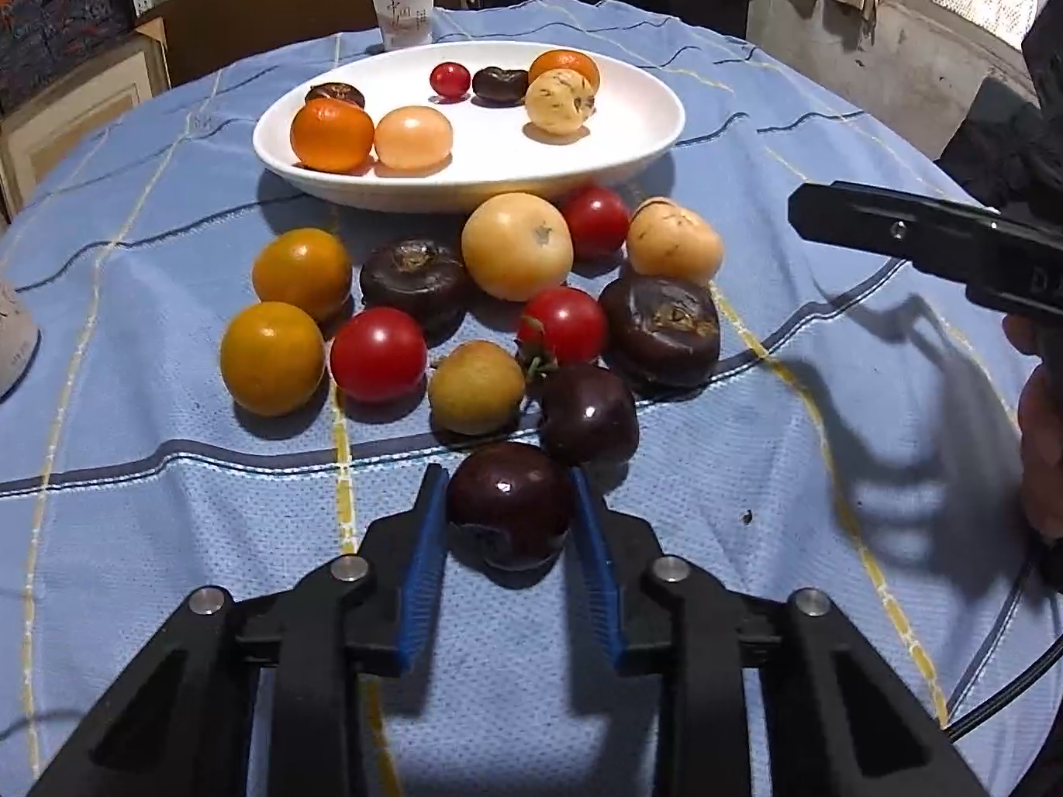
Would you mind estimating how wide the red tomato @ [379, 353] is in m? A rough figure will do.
0.03 metres
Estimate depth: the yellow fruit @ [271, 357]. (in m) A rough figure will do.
0.13 metres
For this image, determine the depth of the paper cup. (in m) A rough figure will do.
0.38 metres
